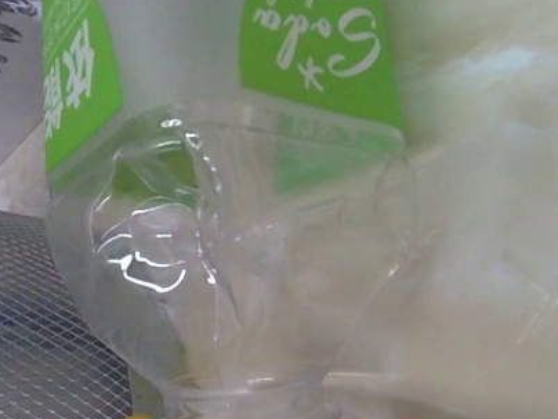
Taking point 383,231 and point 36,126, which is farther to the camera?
point 36,126

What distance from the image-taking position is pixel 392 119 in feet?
0.32

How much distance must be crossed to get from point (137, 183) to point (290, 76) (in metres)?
0.03

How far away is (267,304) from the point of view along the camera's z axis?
0.08 m

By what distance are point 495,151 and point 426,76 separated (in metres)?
0.02

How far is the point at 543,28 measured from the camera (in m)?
0.09

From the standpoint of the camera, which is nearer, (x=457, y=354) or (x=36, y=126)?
(x=457, y=354)

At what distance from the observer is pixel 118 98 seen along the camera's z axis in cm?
8.4

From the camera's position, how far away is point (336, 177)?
9.1 centimetres

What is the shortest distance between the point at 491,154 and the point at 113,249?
0.07 metres

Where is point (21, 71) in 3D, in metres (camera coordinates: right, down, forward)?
(-0.128, -0.069, 0.266)

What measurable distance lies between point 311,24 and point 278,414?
2.50 inches

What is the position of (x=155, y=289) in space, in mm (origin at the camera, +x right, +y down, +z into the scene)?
(-19, 12, 82)

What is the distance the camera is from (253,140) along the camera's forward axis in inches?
3.29

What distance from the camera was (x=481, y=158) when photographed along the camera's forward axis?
0.317ft

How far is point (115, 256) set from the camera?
0.09m

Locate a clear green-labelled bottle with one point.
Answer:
[217,224]
